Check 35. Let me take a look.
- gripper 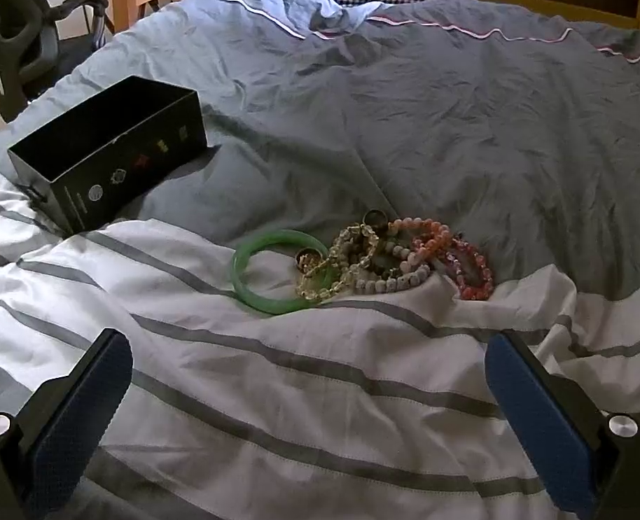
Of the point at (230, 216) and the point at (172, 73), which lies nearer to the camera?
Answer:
the point at (230, 216)
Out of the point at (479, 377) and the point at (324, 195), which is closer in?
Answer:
the point at (479, 377)
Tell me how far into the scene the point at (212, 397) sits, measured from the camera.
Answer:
about 225 millimetres
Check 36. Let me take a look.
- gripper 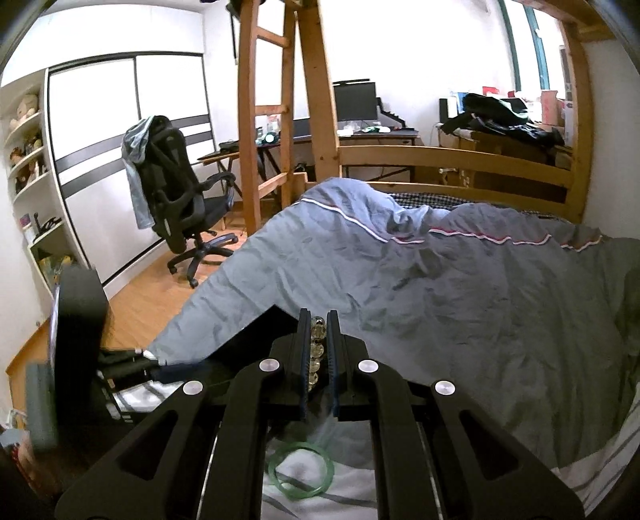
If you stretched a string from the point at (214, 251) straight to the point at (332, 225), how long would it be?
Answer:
about 1306 millimetres
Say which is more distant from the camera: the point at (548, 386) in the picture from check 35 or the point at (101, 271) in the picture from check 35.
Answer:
the point at (101, 271) in the picture from check 35
